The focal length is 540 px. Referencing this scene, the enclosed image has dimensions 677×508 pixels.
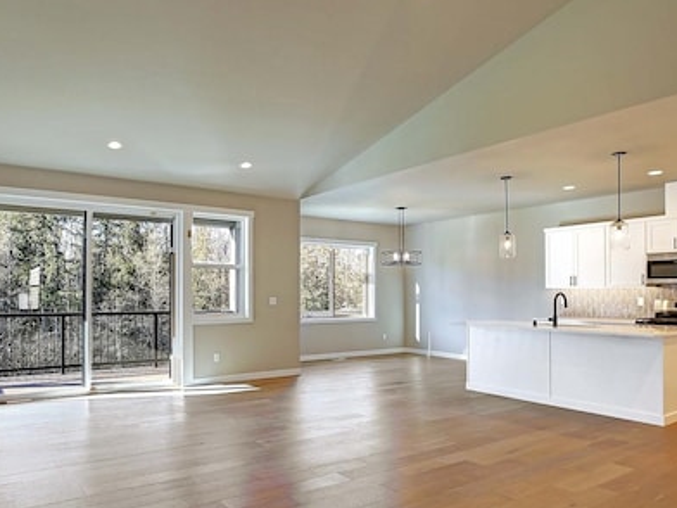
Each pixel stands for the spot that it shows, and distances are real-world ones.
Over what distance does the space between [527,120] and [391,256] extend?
431 centimetres

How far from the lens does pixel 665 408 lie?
5097 mm

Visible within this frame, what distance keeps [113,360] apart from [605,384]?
5.64 m

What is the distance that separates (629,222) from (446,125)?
3.44m

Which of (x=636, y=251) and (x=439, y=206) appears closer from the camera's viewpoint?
(x=636, y=251)

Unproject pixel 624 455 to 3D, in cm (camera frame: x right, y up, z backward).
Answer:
(209, -150, -409)

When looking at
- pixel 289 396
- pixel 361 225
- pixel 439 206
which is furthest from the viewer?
pixel 361 225

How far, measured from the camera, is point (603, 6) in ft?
14.7

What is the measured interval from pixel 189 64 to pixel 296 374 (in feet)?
15.6

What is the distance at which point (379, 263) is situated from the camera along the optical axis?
427 inches

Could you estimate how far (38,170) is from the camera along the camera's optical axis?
5.90 meters

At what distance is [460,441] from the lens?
171 inches

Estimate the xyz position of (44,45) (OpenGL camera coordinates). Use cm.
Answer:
(-220, 154, -391)

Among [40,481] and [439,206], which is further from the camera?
[439,206]

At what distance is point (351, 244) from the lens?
411 inches

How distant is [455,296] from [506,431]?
5.67 metres

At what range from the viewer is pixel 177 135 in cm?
556

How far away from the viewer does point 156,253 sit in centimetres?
684

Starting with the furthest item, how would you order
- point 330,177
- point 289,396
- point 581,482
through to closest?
point 330,177, point 289,396, point 581,482

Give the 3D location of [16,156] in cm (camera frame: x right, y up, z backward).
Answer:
(-346, 105, -551)

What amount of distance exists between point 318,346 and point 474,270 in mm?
3124

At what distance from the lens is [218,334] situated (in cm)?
714

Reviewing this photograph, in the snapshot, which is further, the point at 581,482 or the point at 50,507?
the point at 581,482
